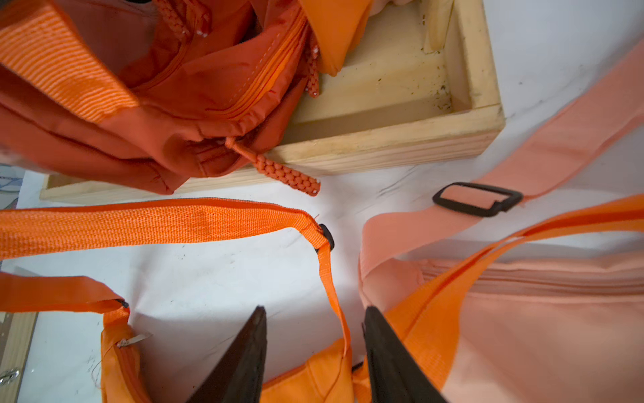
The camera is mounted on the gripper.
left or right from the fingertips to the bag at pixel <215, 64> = left
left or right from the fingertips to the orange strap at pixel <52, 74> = left
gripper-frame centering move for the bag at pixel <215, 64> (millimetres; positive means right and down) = -72, -93
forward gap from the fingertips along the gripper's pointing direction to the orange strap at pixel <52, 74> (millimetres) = 40
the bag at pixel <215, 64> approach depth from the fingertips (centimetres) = 11.8
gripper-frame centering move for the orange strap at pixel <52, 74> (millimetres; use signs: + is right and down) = -110, -87
